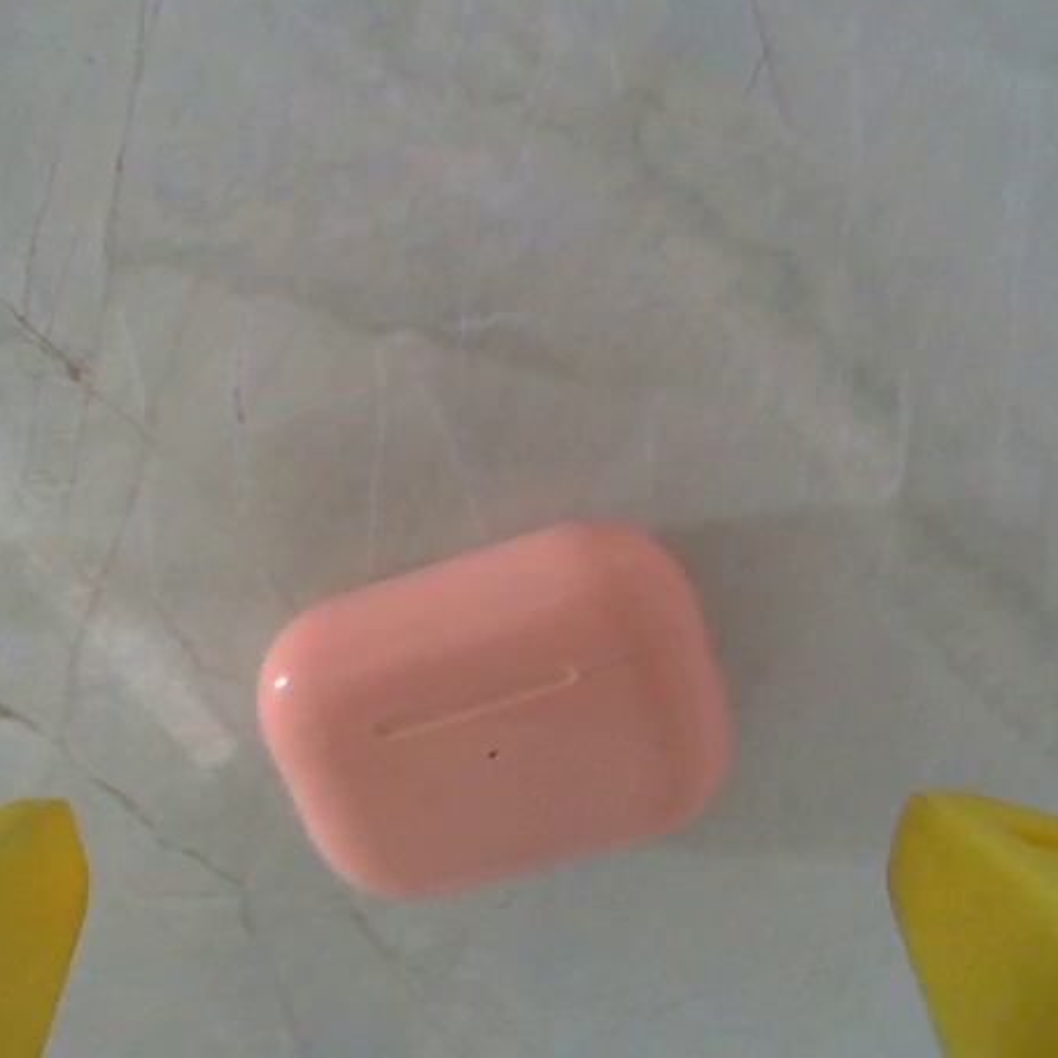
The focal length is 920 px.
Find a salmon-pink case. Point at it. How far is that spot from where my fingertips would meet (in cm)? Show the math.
Where the fingertips would meet: at (483, 847), depth: about 9.3 cm
Salmon-pink case: at (504, 709), depth: about 11.4 cm
Ahead = object depth - fingertip depth = 11.4 - 9.3 = 2.1 cm
Right of the fingertips: about 0.3 cm
Down from the fingertips: about -0.9 cm
Distance = sqrt(ahead^2 + right^2 + down^2) = sqrt(2.1^2 + 0.3^2 + (-0.9)^2) = 2.3 cm
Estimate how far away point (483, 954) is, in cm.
14.6
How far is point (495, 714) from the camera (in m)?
0.114
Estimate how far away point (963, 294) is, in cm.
12.0
